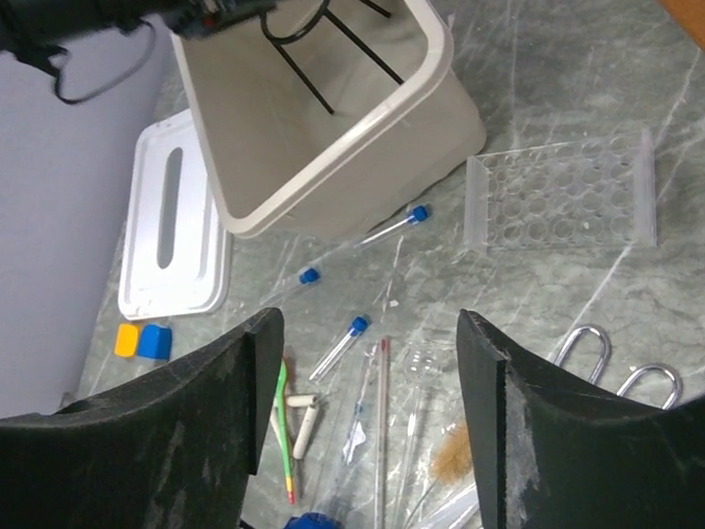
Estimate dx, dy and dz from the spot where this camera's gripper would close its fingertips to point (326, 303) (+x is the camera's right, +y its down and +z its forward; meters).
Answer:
(-0.031, 0.021, 0.338)

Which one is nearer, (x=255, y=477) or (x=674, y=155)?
(x=674, y=155)

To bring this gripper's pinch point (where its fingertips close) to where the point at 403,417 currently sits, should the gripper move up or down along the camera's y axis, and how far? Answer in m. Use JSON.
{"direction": "down", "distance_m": 0.114}

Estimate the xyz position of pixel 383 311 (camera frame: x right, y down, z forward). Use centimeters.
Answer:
(3.0, 4.3, 44.5)

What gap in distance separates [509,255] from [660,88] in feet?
0.542

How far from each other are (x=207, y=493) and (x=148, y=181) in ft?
2.251

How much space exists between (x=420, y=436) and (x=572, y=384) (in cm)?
34.0

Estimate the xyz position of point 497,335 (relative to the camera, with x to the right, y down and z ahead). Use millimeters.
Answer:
(36, 18, 117)

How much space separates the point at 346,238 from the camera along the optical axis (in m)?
0.487

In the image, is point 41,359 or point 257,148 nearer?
point 257,148

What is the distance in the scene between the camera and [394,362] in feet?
1.402

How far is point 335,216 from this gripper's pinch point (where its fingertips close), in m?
0.257

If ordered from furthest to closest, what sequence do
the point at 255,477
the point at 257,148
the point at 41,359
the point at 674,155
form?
the point at 41,359
the point at 255,477
the point at 257,148
the point at 674,155

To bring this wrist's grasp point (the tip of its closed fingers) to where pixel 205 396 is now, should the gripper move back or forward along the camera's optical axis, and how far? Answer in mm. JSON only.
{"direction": "back", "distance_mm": 55}

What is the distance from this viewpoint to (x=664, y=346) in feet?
1.003

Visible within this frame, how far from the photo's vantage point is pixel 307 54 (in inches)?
21.97

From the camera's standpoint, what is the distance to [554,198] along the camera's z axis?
0.366 meters

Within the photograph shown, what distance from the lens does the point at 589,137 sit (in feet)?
1.182

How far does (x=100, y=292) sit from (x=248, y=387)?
2.415ft

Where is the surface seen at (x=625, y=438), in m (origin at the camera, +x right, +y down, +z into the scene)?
(0.027, 0.017, 0.045)

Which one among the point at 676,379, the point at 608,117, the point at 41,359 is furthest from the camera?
the point at 41,359

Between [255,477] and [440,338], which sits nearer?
[440,338]

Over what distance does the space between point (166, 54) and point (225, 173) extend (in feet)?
1.694

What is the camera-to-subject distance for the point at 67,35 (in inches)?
13.06

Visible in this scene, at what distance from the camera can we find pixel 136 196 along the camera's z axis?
71.8cm

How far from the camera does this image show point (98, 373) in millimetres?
718

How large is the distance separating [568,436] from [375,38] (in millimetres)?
526
